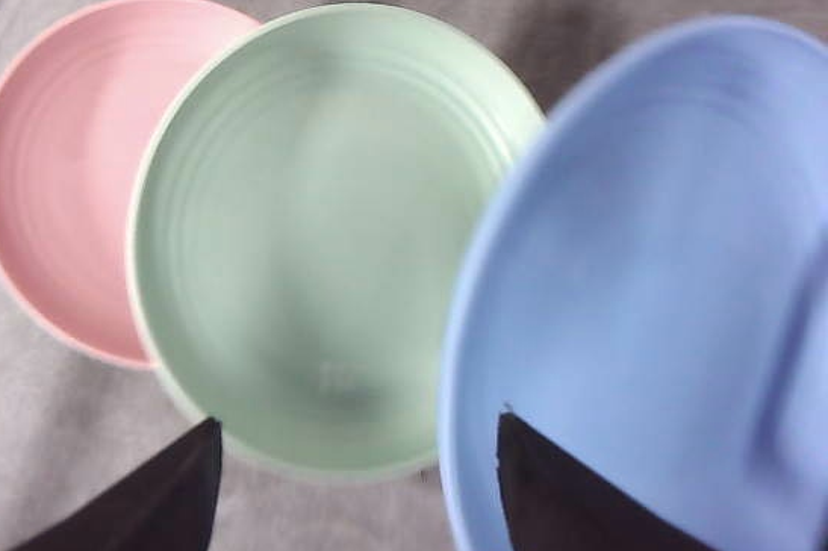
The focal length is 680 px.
Hey, is the green plate seen at <321, 171> within 10 cm of your fingertips right now? (yes/no)
No
Hey, is the pink plate seen at <68, 118> within 70 cm of your fingertips right now? (yes/no)
Yes
